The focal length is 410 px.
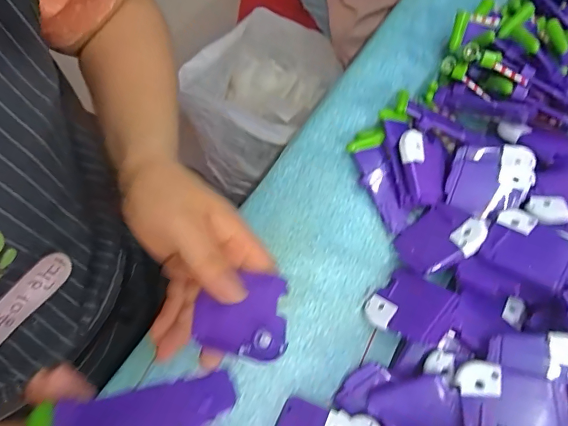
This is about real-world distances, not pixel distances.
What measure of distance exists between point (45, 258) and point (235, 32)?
2.149 ft

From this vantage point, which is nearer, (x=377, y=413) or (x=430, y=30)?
(x=377, y=413)

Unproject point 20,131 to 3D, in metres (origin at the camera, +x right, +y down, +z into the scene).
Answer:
(-0.155, -0.048, 0.241)

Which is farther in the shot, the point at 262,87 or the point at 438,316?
the point at 262,87

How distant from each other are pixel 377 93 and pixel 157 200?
256 mm

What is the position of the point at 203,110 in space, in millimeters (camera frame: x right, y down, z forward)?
(-148, -188, 755)

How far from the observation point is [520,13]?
37.6 cm

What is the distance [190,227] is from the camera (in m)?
0.242

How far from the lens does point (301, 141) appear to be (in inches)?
15.07

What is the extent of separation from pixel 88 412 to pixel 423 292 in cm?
24.0

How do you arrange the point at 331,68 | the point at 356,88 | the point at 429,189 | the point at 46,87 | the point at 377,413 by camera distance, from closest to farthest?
1. the point at 46,87
2. the point at 377,413
3. the point at 429,189
4. the point at 356,88
5. the point at 331,68

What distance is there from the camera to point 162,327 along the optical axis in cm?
26.1

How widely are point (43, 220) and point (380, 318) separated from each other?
0.252m

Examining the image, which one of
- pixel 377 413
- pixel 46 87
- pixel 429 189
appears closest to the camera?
pixel 46 87

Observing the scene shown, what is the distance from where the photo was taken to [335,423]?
0.942 ft

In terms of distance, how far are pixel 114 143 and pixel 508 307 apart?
0.328 meters

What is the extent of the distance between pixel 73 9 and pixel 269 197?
203mm

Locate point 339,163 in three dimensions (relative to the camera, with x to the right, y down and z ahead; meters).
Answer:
(0.051, -0.046, 0.380)

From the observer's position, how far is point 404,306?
0.319m

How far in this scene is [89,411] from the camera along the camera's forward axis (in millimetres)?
182

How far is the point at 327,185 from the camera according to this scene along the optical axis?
373 millimetres

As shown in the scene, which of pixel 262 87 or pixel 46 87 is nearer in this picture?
pixel 46 87

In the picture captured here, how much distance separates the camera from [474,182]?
0.347 meters
